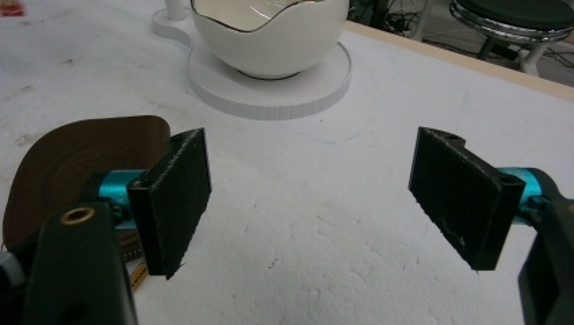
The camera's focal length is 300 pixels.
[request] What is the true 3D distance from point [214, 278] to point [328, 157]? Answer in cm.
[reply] 11.9
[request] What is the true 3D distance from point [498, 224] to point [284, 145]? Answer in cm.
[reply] 17.1
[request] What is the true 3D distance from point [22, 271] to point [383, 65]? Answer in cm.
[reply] 33.3
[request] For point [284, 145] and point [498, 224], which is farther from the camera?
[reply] point [284, 145]
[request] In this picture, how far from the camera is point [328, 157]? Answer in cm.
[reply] 22.8
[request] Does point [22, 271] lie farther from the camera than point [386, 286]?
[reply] No.
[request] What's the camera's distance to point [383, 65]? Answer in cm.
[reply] 32.3
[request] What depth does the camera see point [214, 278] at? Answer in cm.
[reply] 16.4
